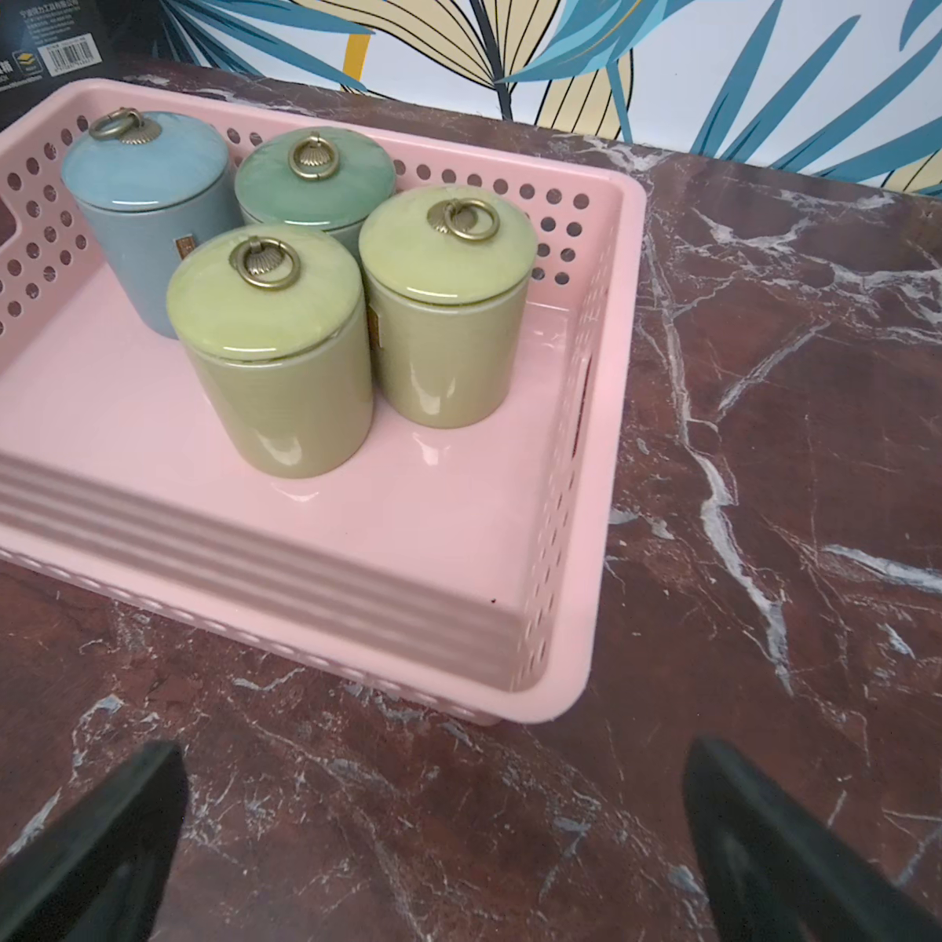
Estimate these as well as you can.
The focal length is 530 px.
### Within the frame, could more equal-width items be lined up side by side to the right of the yellow-green canister near <264, 296> than to its left?
yes

### Would a gripper starting at the left edge of the image have more or less risk of hitting the yellow-green canister near <264, 296> than one at the right edge?
more

